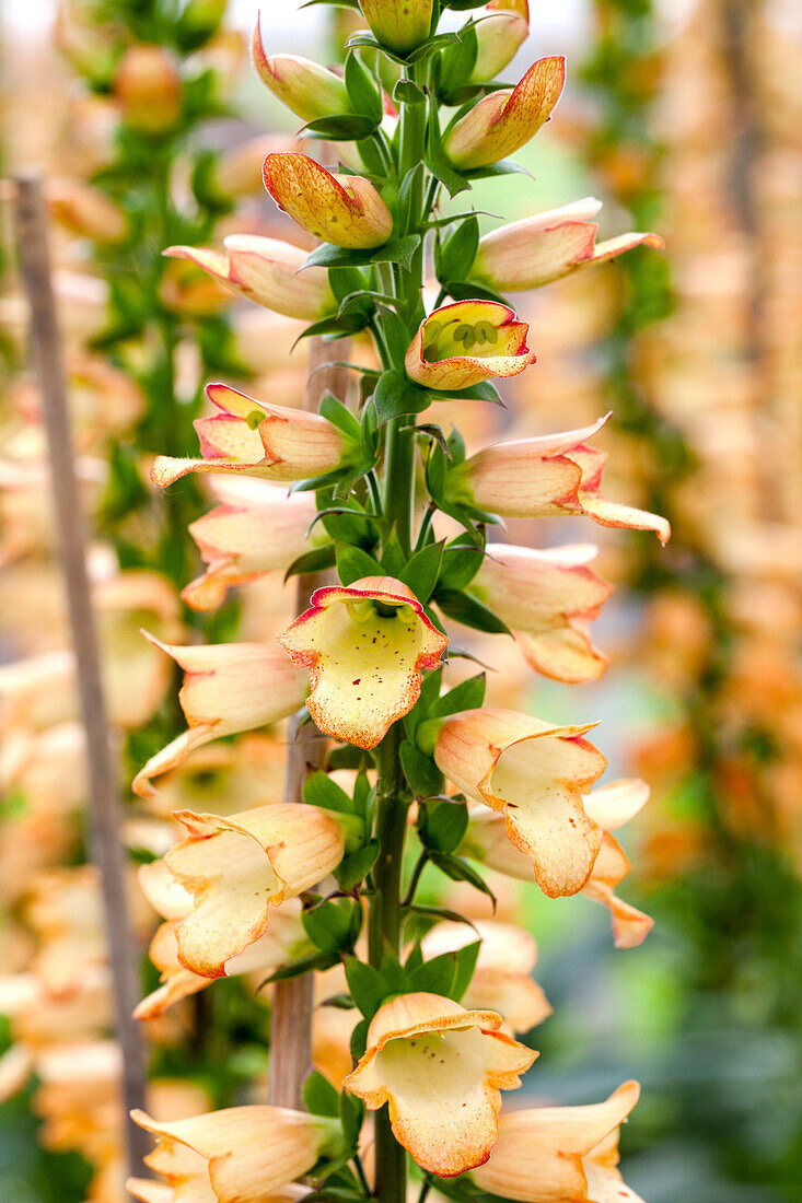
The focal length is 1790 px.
> Distance between point [374, 984] and the bamboo cane at [86, 651] please
~14.7 cm
> Determine whether the bamboo cane at [86, 651] is positioned farther from the camera than the flower bud at [548, 247].
yes
> If you measured straight from the unopened bud at [148, 88] to the flower bud at [548, 247] with a ruler, what would you get?
~24.9 cm
> How much farther away does the unopened bud at [148, 88] sit than the bell-shaped flower at [547, 481]?
~21.2 cm
> What's the as-the-crow-flies distance from point [301, 821] to the green leaf at [365, 255]?
~11.6 cm
